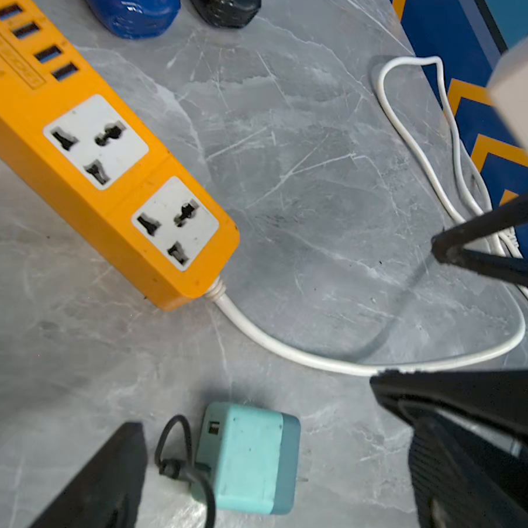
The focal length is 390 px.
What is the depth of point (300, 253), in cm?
28.0
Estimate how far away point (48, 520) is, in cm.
6.4
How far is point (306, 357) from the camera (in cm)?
24.8
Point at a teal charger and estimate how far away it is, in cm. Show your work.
Location: (249, 438)
Opposite edges: (196, 452), (297, 464)
Span in pixels = √((297 - 196)² + (464 - 452)²) = 102 px
Real span ≈ 5.0 cm
Depth = focal length × real span / span in pixels = 390 × 5.0 / 102 = 19.1 cm
